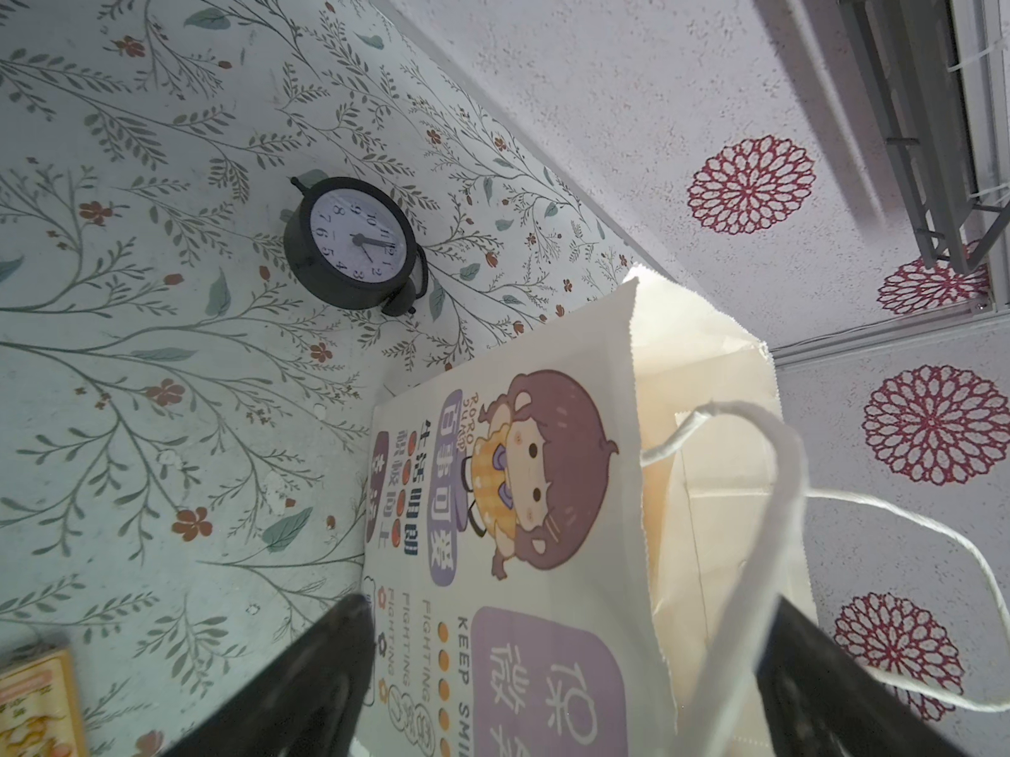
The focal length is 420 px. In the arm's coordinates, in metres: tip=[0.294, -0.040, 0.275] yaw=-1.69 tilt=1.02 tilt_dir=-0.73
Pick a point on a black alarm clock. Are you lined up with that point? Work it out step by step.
Black alarm clock: at (352, 250)
Spot straight below the gripper: (284, 554)
Gap right in the picture ≈ 0.004 m
Gap up in the picture ≈ 0.204 m
Picture right, in the arm's axes = (cos(yaw), sin(yaw)) = (cos(-1.69), sin(-1.69)) = (-0.119, -0.993)
Picture up, in the arm's axes = (-sin(yaw), cos(yaw)) = (0.993, -0.119)
Move = gap right × picture right + gap up × picture up = 0.004 × (-0.119, -0.993) + 0.204 × (0.993, -0.119) = (0.202, -0.028) m
Target = tip + move = (0.294, -0.040) + (0.202, -0.028) = (0.496, -0.068) m
Length of the move = √(0.202² + (-0.028)²) = 0.204 m
Lined up (within 0.02 m)? 0.204 ≥ 0.02, so no
